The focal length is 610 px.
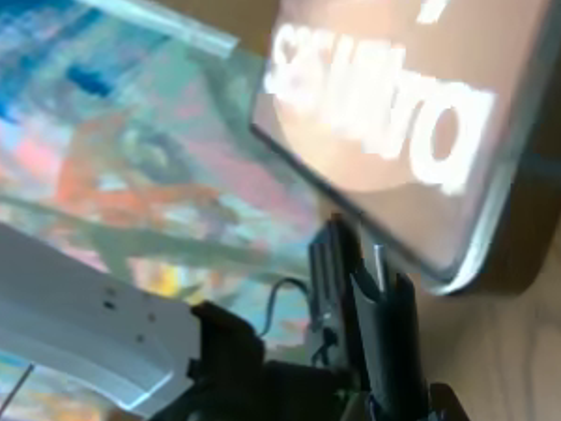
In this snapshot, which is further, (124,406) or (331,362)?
(331,362)

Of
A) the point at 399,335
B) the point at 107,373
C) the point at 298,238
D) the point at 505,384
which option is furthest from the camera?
the point at 298,238

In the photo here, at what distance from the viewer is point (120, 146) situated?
1.070m

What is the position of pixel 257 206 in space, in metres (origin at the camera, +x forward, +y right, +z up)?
(1.166, -0.039, 0.007)

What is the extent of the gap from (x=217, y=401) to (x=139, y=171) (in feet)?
2.470

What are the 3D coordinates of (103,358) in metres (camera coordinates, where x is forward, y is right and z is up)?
(0.372, -0.100, -0.086)

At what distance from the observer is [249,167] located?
1099 millimetres

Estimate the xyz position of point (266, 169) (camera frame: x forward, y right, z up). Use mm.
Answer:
(1102, -20, 73)

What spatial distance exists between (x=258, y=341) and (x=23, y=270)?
6.62 inches

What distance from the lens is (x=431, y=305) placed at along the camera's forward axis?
44.9cm

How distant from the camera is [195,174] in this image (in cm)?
111.5

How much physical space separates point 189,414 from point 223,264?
88.1cm

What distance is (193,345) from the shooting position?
16.10 inches

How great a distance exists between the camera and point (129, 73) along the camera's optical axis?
0.970 metres

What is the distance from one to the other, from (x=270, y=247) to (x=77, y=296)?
2.901 feet

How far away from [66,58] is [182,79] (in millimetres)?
163

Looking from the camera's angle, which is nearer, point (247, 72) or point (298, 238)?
point (247, 72)

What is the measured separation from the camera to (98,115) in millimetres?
1024

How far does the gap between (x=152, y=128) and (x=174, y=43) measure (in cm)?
16.3

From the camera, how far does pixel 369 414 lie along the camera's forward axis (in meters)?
0.086

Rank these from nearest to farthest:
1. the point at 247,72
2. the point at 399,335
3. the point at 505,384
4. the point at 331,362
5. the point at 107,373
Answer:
the point at 399,335, the point at 505,384, the point at 107,373, the point at 331,362, the point at 247,72

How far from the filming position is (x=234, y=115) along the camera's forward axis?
40.19 inches

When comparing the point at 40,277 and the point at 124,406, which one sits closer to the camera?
the point at 40,277
